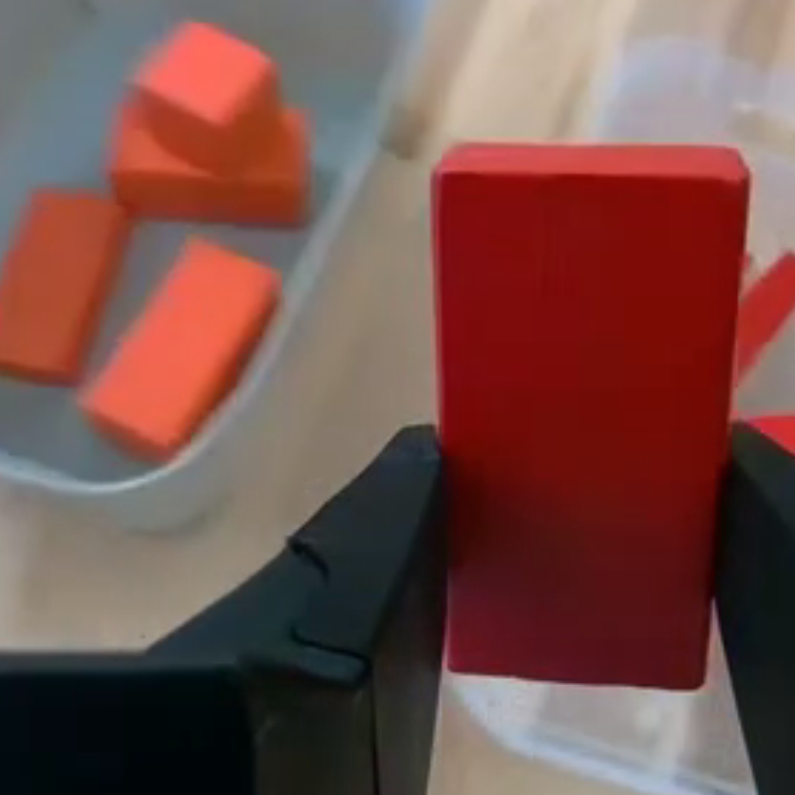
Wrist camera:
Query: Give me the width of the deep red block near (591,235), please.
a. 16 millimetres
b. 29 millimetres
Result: b
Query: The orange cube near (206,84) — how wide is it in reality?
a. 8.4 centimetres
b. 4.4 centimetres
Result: b
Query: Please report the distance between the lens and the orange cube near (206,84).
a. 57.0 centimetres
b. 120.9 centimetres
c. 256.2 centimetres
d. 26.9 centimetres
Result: d
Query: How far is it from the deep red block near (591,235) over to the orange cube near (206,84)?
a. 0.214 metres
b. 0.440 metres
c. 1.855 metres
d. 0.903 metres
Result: a
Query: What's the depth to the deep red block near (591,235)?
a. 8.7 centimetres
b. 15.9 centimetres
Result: a
